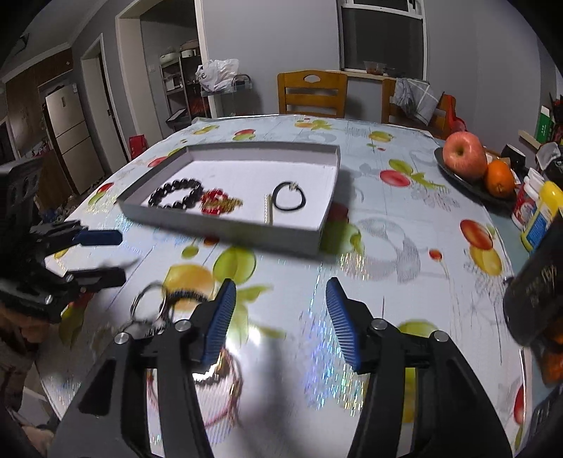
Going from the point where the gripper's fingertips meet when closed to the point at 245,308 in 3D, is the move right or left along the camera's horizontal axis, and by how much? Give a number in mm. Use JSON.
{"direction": "left", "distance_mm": 28}

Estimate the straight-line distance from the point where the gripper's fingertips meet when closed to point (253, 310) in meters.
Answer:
0.049

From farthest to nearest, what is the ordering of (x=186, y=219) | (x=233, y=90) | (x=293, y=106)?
(x=293, y=106), (x=233, y=90), (x=186, y=219)

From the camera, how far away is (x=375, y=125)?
1.679 feet

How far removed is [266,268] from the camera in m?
0.194

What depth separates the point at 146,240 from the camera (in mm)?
236

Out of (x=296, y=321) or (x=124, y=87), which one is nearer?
(x=296, y=321)

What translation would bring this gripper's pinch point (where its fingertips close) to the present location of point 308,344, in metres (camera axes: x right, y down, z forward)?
(0.020, 0.044, 0.011)

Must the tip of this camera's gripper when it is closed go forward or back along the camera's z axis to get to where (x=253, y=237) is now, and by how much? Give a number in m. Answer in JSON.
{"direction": "forward", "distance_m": 0.073}

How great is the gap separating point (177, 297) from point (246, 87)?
1.338 meters

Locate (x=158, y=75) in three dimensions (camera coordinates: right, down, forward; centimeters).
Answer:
(-142.8, -183.7, 176.1)

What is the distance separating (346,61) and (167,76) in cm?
211.6

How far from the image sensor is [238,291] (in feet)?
0.583

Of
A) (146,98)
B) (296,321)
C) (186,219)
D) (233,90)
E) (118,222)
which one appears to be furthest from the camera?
(146,98)

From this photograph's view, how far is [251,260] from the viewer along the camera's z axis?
20.3cm

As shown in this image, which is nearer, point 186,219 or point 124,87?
point 186,219

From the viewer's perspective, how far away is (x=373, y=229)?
22.1 cm

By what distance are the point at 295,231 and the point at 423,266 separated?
5.27 inches

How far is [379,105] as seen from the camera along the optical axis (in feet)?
3.386

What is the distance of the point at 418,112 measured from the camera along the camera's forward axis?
0.812 m

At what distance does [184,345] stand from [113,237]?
0.639 feet

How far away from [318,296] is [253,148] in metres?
0.274

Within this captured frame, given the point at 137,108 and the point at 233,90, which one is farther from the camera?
the point at 137,108

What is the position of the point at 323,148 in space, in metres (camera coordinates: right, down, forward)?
(0.068, -0.127, 0.309)

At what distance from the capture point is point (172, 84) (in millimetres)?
1911

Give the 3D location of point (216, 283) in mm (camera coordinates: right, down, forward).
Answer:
(-56, 47, 185)

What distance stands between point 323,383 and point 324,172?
274mm
